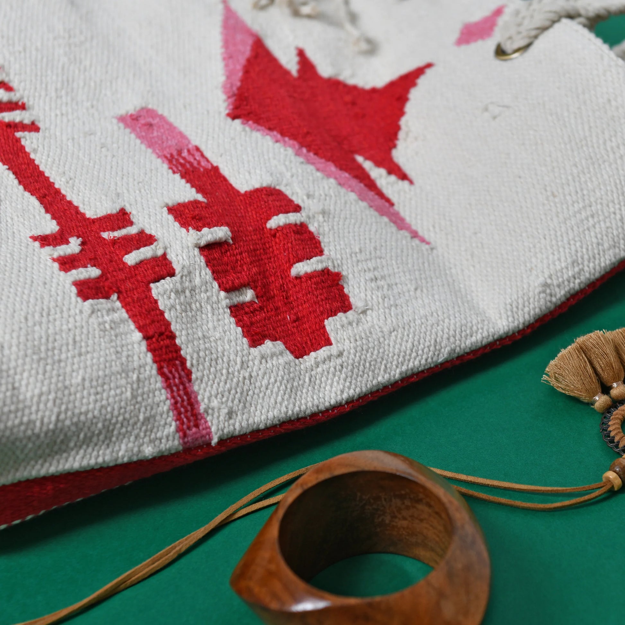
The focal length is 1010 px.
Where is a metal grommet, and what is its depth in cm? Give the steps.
Location: (510, 54)
Edges: (495, 55), (531, 44)
Size in pixels = sqrt((531 - 495)**2 + (55 - 44)**2) = 38 px
Real size ~ 2.0 cm
Depth = focal length * real size / size in pixels = 1010 * 2.0 / 38 = 53.2 cm
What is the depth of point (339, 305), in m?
0.458
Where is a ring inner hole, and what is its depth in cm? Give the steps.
Location: (362, 522)
Edges: (280, 530), (446, 514)
Size in pixels = sqrt((446 - 280)**2 + (530 - 514)**2) = 167 px
Real size ~ 6.5 cm
Depth = focal length * real size / size in pixels = 1010 * 6.5 / 167 = 39.3 cm
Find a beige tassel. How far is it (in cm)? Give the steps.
Location: (576, 377)
Edges: (555, 357), (607, 409)
Size in pixels = sqrt((607 - 555)**2 + (409 - 357)**2) = 74 px
Real size ~ 3.3 cm
Depth = focal length * real size / size in pixels = 1010 * 3.3 / 74 = 45.0 cm
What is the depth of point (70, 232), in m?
0.447
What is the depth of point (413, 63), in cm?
57.5
